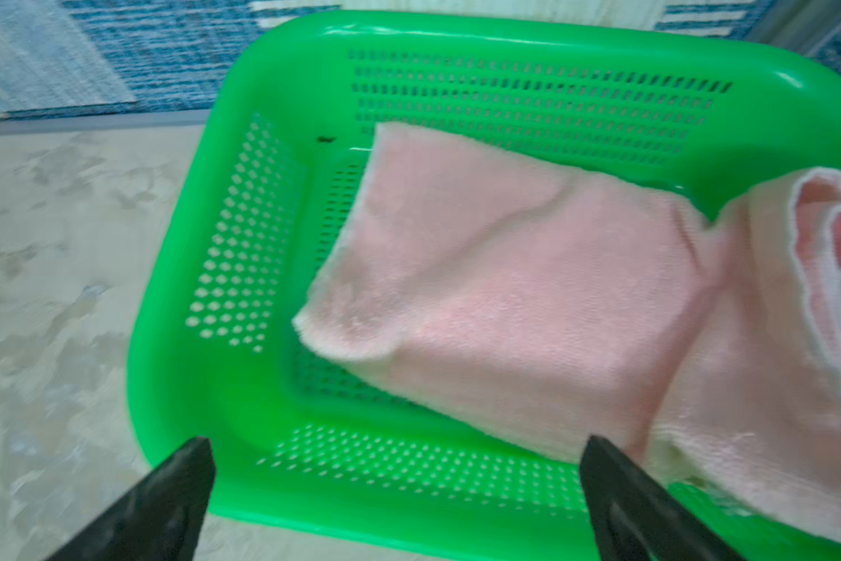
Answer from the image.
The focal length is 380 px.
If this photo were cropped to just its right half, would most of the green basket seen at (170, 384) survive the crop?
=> no
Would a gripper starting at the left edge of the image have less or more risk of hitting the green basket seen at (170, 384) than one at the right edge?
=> more
